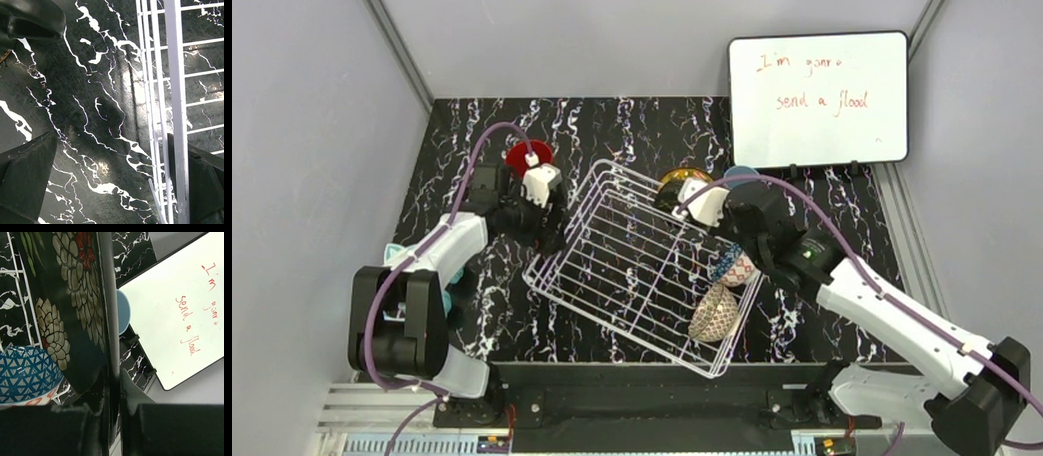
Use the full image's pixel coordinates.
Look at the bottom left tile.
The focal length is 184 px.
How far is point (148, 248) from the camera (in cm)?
53.6
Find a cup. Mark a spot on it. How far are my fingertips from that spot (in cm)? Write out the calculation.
Where the fingertips would meet: at (115, 369), depth ≈ 14.9 cm
Cup: at (124, 318), depth ≈ 33.8 cm
Forward = object depth - fingertip depth = 33.8 - 14.9 = 18.9 cm
Right of the fingertips ≈ 1.4 cm
Down from the fingertips ≈ -6.9 cm
Distance = √(forward² + right² + down²) = √(18.9² + 1.4² + (-6.9)²) = 20.2 cm
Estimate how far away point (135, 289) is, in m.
0.413
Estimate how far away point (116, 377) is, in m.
0.108
